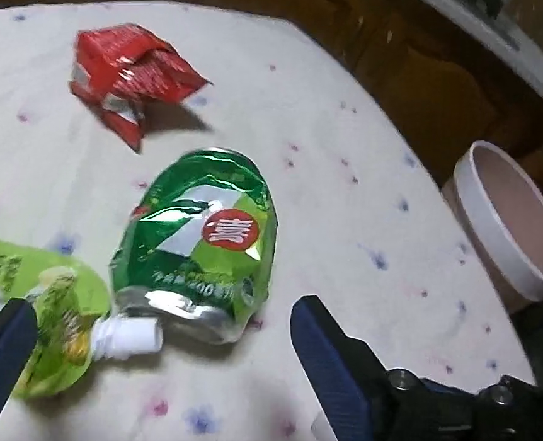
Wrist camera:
1. Looking from the camera, how much further away is point (338, 177) than point (178, 72), in inches? Round it. Don't use digits.
three inches
2. Camera distance of point (211, 351), in inches? Round it. Don't use digits.
seven inches
3. For the log: distance between point (0, 242) and point (234, 167), in inches? Round it. Don't use digits.
five inches
4. What's nearer the camera in this picture, point (234, 167) or point (431, 329)?
point (234, 167)
5. If I'm looking through this camera, how far away is point (0, 242), in inches? Round it. Don't use digits.
six inches
